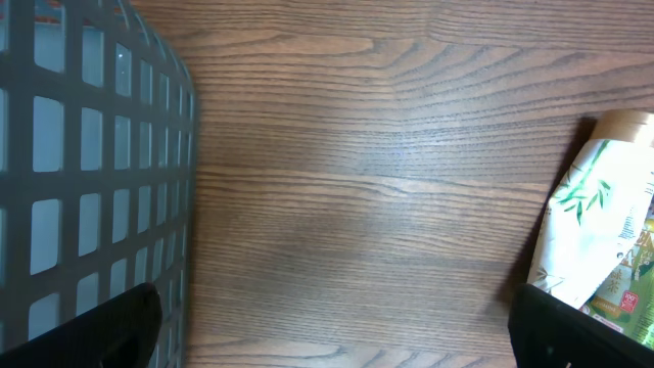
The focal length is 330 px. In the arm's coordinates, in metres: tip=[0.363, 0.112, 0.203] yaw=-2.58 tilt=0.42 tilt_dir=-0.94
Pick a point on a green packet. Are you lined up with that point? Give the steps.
Green packet: pixel (620, 303)
Spot straight below the gripper: (334, 214)
Gap right in the image ≈ 0.235 m
Gap up in the image ≈ -0.064 m
Image right, in the arm's axes = (cos(yaw), sin(yaw)) = (cos(-2.58), sin(-2.58)) = (-0.846, -0.533)
Image up, in the arm's axes = (-sin(yaw), cos(yaw)) = (0.533, -0.846)
Move = gap right * image right + gap up * image up = 0.235 * (-0.846, -0.533) + (-0.064) * (0.533, -0.846) = (-0.233, -0.071) m
Goal = tip + move = (0.363, 0.112) + (-0.233, -0.071) = (0.130, 0.041) m
Length of the move = sqrt((-0.233)^2 + (-0.071)^2) = 0.244 m
Lined up (within 0.02 m)? 0.244 >= 0.02, so no
